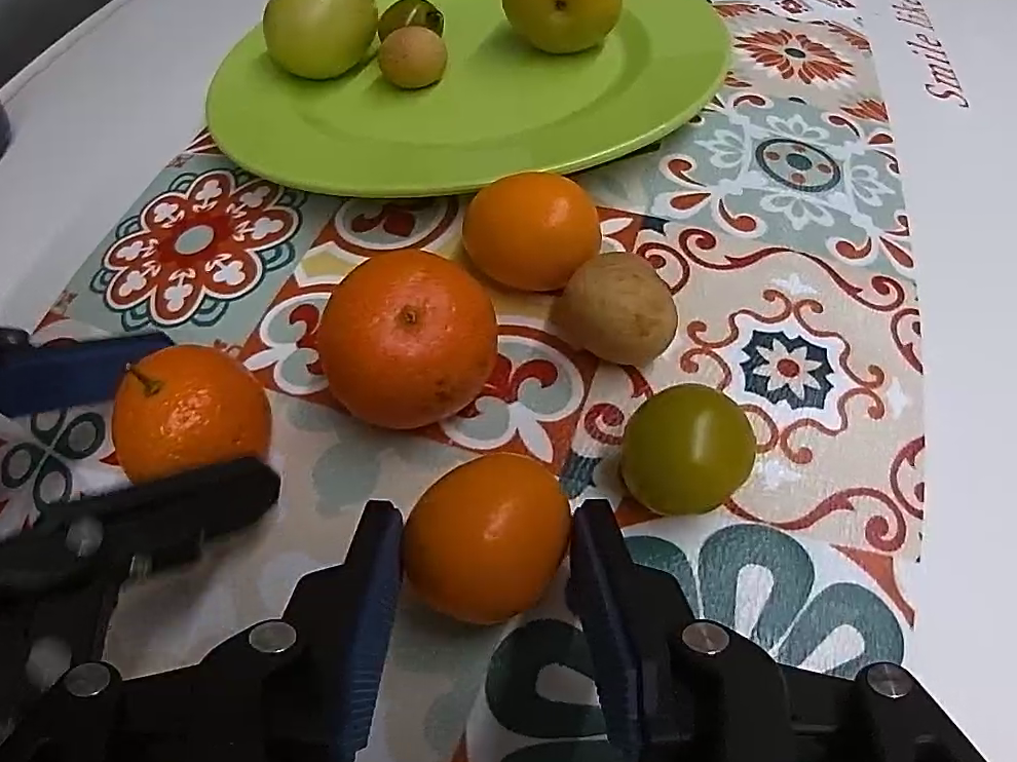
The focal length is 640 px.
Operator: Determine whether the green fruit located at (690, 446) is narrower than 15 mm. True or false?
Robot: False.
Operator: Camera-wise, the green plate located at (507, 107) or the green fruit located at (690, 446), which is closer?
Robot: The green fruit.
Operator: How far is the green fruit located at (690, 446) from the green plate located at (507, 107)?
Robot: 0.155 m.
